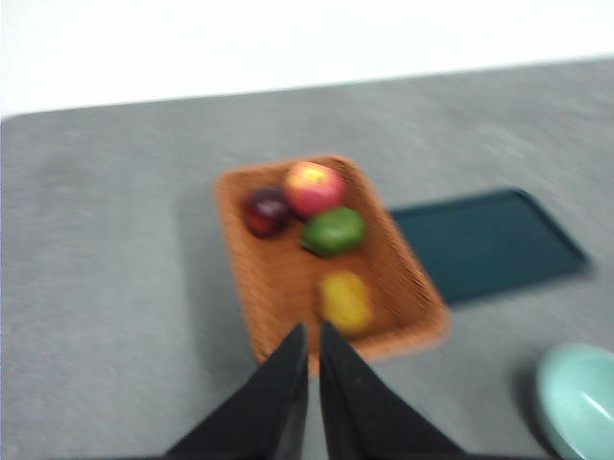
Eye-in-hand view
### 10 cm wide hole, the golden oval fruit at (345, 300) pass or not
yes

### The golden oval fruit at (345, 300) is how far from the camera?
It's roughly 45 cm from the lens.

